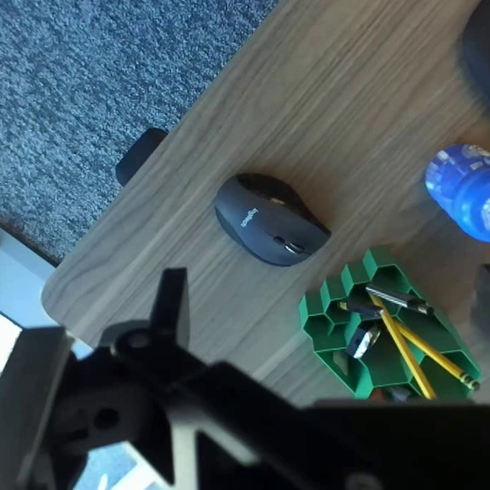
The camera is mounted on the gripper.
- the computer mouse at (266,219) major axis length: 4 in
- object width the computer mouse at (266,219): 3 in
